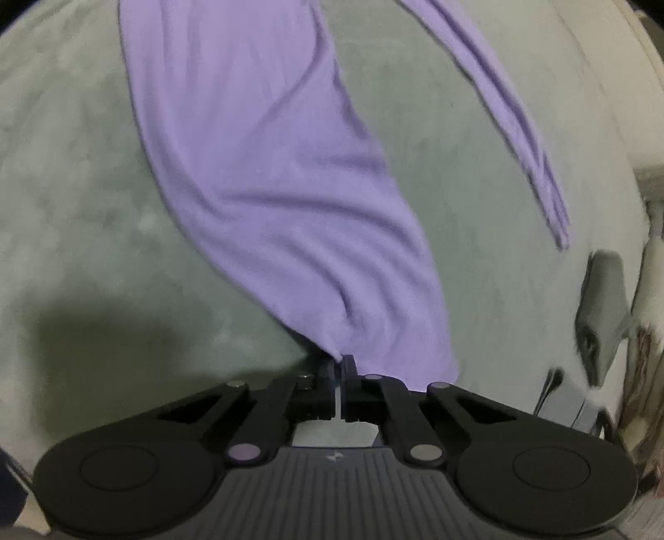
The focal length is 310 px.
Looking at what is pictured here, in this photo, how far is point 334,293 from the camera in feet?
0.532

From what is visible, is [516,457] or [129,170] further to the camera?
[129,170]

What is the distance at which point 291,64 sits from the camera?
0.148 meters

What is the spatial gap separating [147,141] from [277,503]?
0.510 feet

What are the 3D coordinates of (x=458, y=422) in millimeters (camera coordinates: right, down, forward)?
(31, 33, 67)

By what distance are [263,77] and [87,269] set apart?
13.7 cm

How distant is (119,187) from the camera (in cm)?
11.6

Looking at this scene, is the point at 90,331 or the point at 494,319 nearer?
the point at 90,331

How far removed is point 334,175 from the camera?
159 millimetres

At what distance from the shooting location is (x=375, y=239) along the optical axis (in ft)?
0.557

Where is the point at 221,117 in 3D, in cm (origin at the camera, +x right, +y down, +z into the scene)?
(-5.8, -8.7, 13.3)

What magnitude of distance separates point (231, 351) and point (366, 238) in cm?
9.2

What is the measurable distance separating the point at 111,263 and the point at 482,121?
294 mm

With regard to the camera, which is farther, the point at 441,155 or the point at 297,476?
the point at 441,155

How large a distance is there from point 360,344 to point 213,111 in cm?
14.8

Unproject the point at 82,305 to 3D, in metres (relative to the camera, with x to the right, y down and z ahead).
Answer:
(-0.120, 0.009, 0.110)

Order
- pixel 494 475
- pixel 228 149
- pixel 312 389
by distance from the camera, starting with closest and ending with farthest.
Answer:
1. pixel 494 475
2. pixel 312 389
3. pixel 228 149

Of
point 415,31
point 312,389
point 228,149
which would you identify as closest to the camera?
point 312,389

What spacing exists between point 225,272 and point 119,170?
76 millimetres

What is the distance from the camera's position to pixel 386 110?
7.04 inches

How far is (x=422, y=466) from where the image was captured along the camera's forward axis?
0.052 m

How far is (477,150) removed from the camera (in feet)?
0.715

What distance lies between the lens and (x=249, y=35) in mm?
135
